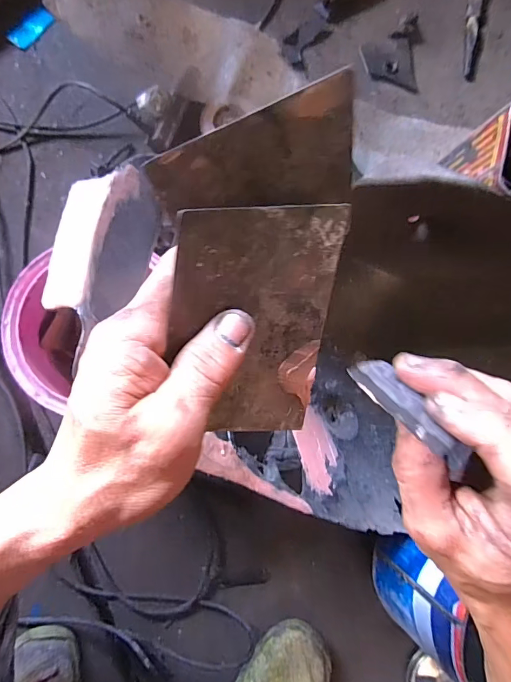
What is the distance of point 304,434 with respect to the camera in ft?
1.469

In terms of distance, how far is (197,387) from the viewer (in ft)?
0.536

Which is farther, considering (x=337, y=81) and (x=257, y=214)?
(x=337, y=81)

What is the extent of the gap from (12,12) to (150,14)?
227 mm

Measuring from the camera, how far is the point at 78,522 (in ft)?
0.521

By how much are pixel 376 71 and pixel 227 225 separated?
25.16 inches

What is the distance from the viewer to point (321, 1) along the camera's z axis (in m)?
0.631

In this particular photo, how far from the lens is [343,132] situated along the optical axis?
218mm

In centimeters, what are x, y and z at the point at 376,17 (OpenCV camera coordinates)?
(18.6, -50.8, 64.4)

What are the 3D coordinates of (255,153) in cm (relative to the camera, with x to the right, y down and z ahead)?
(-0.1, -8.7, 18.9)

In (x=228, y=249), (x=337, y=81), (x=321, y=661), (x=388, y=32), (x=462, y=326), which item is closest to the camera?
(x=228, y=249)

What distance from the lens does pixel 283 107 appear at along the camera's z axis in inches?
7.42

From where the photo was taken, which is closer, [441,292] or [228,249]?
[228,249]

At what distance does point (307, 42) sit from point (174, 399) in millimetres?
691

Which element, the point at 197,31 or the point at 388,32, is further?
the point at 388,32

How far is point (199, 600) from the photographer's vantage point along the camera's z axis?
20.67 inches

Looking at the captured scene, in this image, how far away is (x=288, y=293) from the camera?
0.202 m

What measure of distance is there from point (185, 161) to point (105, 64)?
57.6 centimetres

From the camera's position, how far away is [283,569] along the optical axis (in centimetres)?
57.0

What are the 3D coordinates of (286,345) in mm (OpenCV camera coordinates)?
(15, 2, 214)

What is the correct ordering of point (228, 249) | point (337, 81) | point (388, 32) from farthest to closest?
point (388, 32) > point (337, 81) > point (228, 249)

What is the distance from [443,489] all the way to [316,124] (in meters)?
0.183

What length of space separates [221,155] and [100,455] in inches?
5.23
